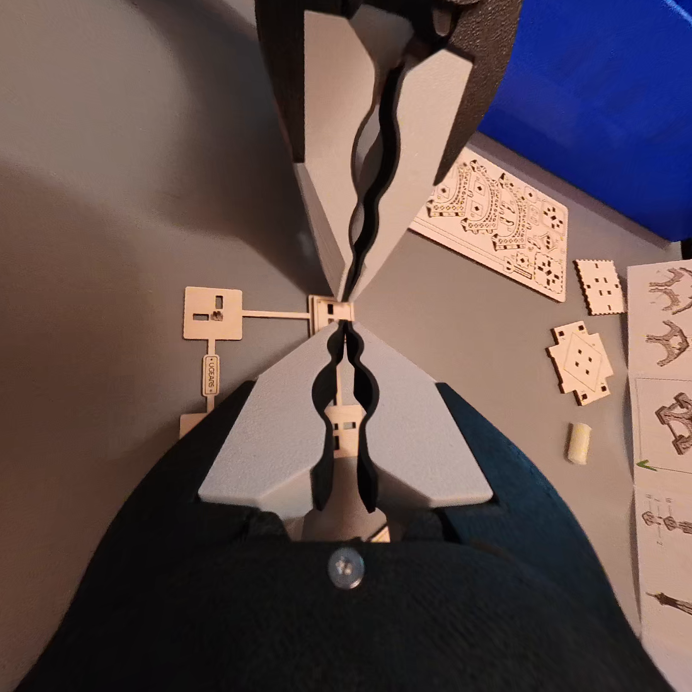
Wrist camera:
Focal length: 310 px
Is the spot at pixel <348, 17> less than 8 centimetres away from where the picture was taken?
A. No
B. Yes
A.
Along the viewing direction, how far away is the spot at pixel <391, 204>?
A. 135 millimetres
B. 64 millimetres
A.
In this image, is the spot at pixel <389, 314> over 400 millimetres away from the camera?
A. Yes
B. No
B.
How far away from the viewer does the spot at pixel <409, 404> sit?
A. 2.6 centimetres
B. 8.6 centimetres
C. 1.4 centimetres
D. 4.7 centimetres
B.
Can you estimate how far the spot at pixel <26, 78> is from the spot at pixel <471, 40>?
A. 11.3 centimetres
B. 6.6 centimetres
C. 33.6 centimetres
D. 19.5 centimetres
D.
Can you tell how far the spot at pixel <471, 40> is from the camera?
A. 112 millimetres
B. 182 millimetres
A.
